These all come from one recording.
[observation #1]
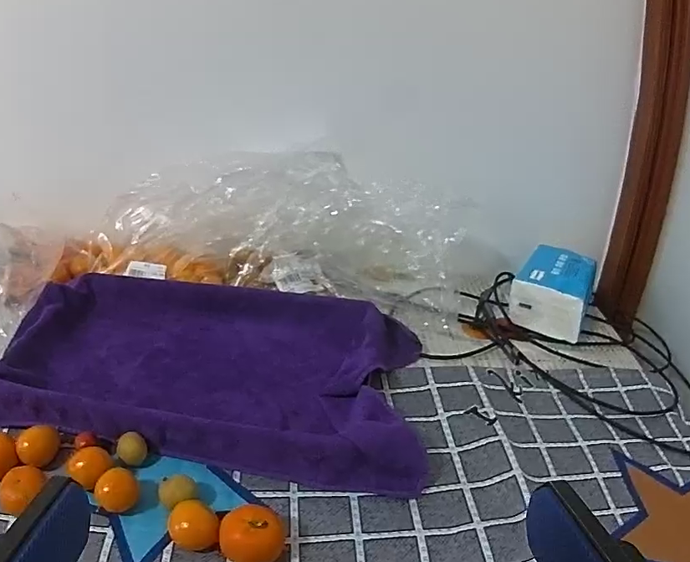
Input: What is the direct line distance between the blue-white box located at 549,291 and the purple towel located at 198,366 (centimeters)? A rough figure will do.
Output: approximately 38 centimetres
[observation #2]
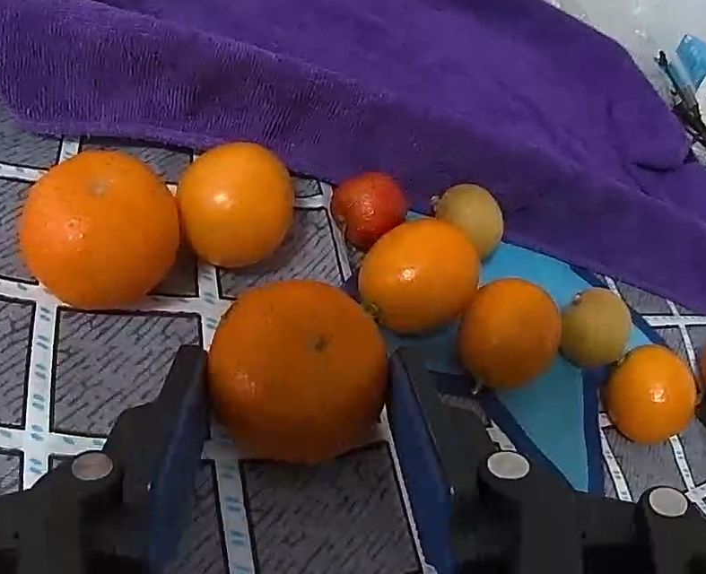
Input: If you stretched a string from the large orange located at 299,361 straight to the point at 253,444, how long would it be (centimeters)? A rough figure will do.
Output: approximately 2 centimetres
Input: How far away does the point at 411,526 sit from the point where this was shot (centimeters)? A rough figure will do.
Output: approximately 12 centimetres
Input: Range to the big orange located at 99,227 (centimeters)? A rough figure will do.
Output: approximately 11 centimetres
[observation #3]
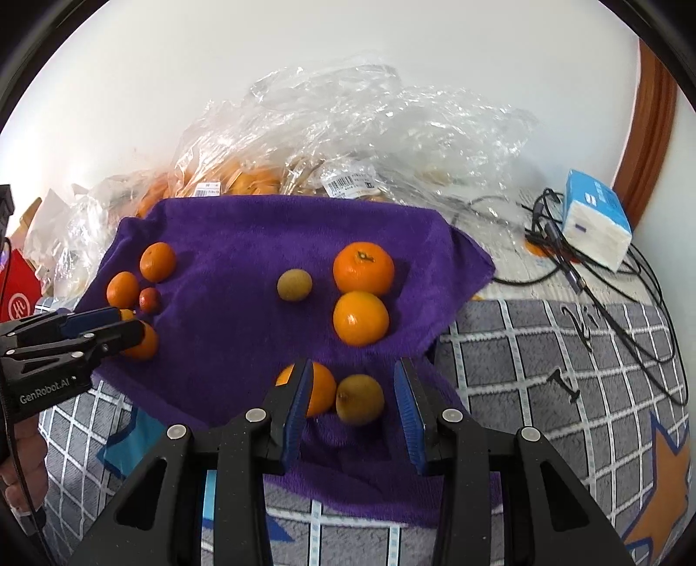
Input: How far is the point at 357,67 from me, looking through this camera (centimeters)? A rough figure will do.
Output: approximately 24 centimetres
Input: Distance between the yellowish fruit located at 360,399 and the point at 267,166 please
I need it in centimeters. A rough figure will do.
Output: approximately 28 centimetres
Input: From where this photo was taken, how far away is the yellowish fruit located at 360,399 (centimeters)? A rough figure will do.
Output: approximately 13 centimetres
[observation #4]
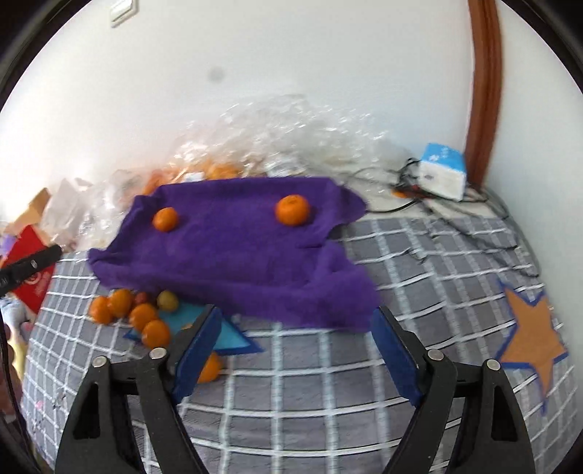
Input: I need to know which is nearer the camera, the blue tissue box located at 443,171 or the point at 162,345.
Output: the point at 162,345
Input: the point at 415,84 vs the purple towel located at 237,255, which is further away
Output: the point at 415,84
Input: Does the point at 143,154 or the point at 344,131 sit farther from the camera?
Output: the point at 143,154
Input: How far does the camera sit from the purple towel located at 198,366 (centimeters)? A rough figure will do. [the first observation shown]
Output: approximately 46 centimetres
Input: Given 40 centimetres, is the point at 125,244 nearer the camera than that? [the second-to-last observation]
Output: yes
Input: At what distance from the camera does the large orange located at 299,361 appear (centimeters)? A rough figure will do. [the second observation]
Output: approximately 11 centimetres
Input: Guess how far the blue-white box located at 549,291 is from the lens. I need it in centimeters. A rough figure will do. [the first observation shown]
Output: approximately 54 centimetres
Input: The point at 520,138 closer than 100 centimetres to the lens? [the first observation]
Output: yes
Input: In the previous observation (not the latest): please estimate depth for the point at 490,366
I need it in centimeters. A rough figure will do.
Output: approximately 16 centimetres
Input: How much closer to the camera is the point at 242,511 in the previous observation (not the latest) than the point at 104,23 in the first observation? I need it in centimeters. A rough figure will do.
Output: 50 centimetres
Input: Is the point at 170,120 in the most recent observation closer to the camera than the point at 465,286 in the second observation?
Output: no
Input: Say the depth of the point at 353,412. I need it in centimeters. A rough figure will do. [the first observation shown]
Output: approximately 39 centimetres
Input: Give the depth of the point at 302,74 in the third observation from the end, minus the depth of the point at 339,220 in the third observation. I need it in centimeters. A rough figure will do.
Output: -7 centimetres
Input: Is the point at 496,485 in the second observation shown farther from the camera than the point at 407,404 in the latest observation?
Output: no
